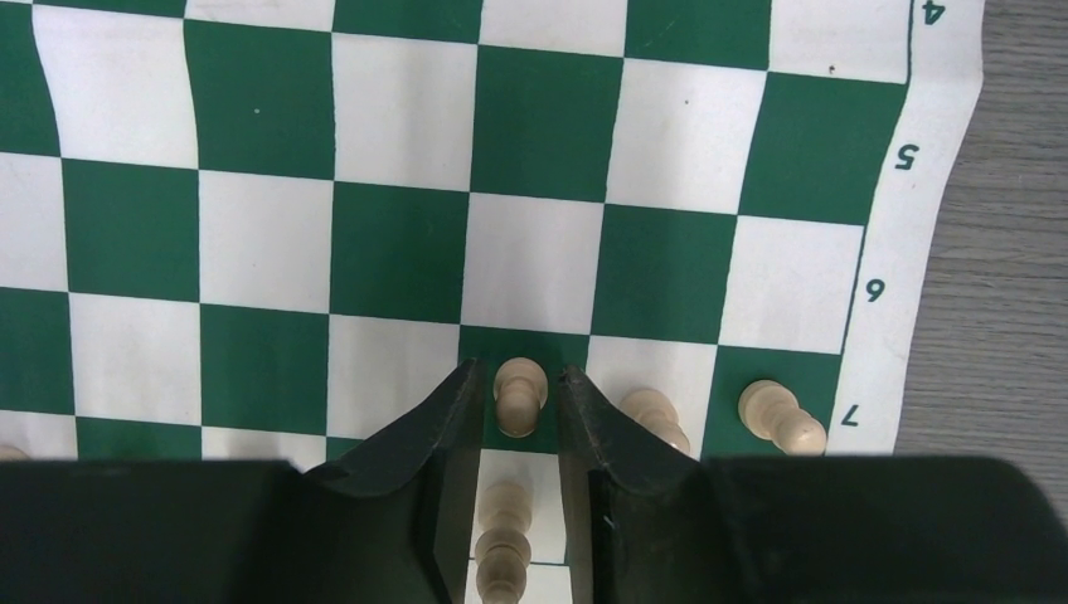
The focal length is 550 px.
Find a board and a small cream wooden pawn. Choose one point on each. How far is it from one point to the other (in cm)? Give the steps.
Board: pixel (343, 194), depth ≈ 14.8 cm
Small cream wooden pawn: pixel (776, 420), depth ≈ 14.1 cm
Gap in the image plane ≈ 13.0 cm
Depth gap = 14.8 − 14.1 = 0.7 cm
Total distance = √(gap in the image plane² + depth gap²) = √(13.0² + 0.7²) = 13.0 cm
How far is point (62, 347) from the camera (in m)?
0.155
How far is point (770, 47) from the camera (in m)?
0.141
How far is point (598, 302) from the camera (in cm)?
15.3
